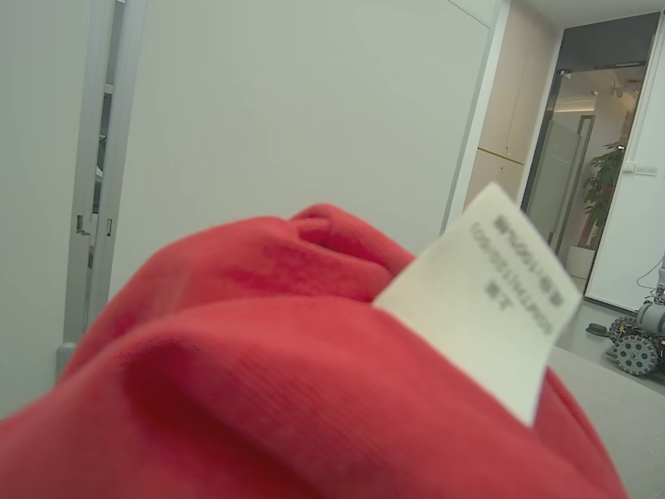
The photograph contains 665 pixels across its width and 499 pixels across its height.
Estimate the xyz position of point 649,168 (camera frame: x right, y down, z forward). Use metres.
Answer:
(2.837, -0.721, 3.419)

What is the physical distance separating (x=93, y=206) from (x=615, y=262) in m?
4.178

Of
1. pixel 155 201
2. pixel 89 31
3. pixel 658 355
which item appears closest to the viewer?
pixel 89 31

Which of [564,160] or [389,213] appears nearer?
[389,213]

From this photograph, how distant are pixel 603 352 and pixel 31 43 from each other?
9.649ft

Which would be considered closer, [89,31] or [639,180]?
[89,31]

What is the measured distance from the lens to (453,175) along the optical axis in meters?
1.290

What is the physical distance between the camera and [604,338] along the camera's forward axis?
8.810ft

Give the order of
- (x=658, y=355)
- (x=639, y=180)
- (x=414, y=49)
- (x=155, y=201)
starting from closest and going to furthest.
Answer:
(x=155, y=201), (x=414, y=49), (x=658, y=355), (x=639, y=180)

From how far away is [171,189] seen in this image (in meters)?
0.860

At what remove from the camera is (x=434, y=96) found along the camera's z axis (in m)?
1.203

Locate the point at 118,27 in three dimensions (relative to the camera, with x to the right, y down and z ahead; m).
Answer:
(-0.404, -0.421, 0.731)

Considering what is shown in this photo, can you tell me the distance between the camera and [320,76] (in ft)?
3.211

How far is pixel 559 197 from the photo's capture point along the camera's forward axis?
418.7cm

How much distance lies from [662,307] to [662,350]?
0.724ft

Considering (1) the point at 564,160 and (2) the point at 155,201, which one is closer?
(2) the point at 155,201

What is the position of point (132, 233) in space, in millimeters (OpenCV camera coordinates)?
(-423, -34, 839)

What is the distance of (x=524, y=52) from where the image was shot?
3821 millimetres

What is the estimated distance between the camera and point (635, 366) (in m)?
1.988

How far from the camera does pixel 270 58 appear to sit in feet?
2.963

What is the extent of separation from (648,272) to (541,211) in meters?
1.249

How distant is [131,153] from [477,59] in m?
1.076

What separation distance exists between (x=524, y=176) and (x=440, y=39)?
11.977 ft
